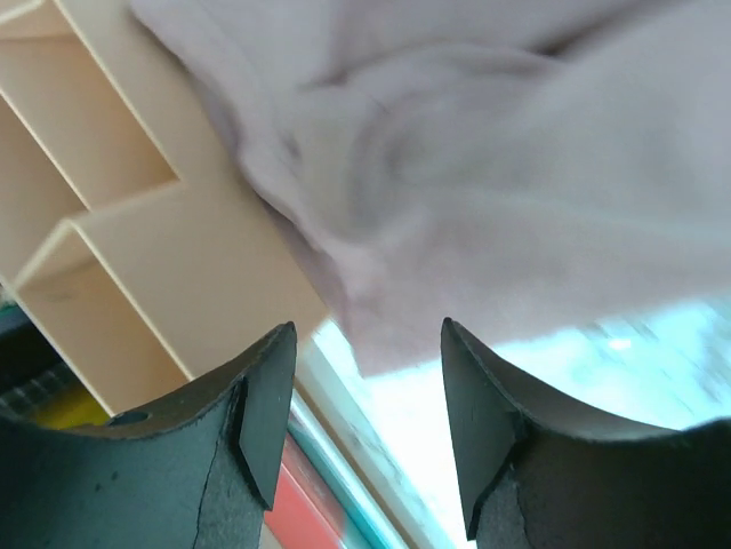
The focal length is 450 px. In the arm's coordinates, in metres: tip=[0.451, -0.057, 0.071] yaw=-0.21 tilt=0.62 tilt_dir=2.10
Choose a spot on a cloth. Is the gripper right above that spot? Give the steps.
Cloth: at (506, 166)
Spot straight below the gripper: (420, 272)
Offset right in the picture ≈ 0.032 m
Offset up in the picture ≈ 0.049 m
Picture right, in the arm's axes = (cos(yaw), sin(yaw)) = (cos(-0.21), sin(-0.21)) = (0.978, -0.208)
Picture up, in the arm's axes = (-sin(yaw), cos(yaw)) = (0.208, 0.978)
Move = offset right * picture right + offset up * picture up = 0.032 * (0.978, -0.208) + 0.049 * (0.208, 0.978) = (0.041, 0.041) m
Goal = tip + move = (0.451, -0.057) + (0.041, 0.041) = (0.492, -0.016) m
Distance to move = sqrt(0.041^2 + 0.041^2) = 0.058 m
Lined up (within 0.02 m)? 0.058 >= 0.02, so no
